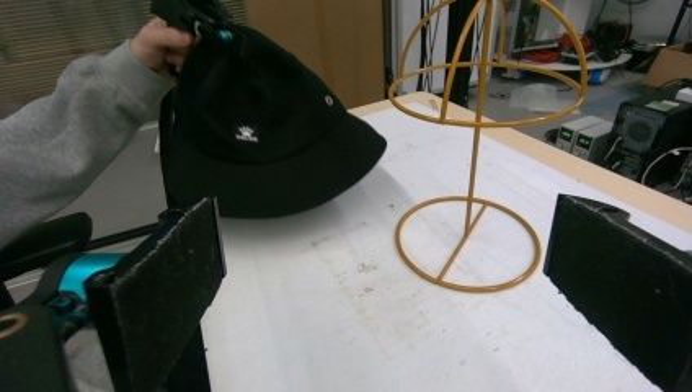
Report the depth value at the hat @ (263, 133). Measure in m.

From where the picture was taken, the hat @ (263, 133) is about 0.423 meters away.

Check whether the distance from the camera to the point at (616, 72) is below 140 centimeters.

no

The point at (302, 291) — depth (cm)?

Relative to the camera, the point at (302, 291) sits at a depth of 37.0 centimeters.

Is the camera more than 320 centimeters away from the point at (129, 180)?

no

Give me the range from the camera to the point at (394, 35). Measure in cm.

The z-distance from the camera to the point at (394, 35) is 230.6 centimeters.

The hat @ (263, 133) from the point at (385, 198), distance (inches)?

Measured point to point, the hat @ (263, 133) and the point at (385, 198) are 7.3 inches apart.

